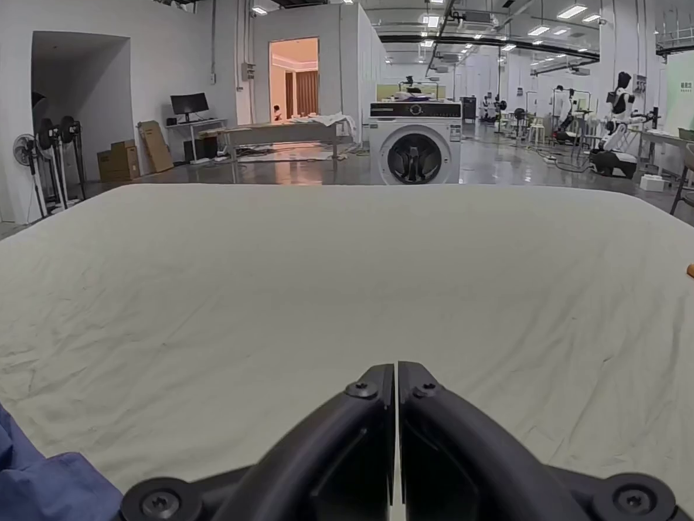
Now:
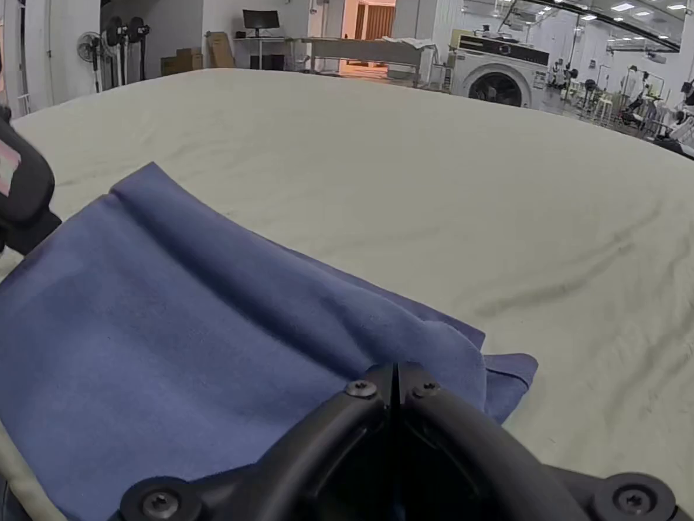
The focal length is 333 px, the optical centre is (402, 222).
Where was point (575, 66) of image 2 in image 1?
[504, 97]
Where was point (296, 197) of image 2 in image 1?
[138, 409]
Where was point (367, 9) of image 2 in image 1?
[294, 76]
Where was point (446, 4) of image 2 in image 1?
[368, 60]
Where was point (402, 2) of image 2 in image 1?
[324, 65]
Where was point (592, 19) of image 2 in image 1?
[512, 48]
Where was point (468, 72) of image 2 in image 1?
[384, 139]
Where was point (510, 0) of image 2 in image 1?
[431, 45]
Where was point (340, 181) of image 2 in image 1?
[174, 382]
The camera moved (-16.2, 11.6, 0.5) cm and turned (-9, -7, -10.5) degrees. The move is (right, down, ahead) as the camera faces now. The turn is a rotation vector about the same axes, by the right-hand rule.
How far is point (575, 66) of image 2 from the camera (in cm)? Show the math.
Match in image 1: (504, 97)
Lens distortion: too large to triangulate
Estimated depth: about 682.2 cm
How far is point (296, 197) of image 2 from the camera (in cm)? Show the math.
Match in image 1: (138, 409)
Lens distortion: too large to triangulate
Estimated depth: about 26.9 cm
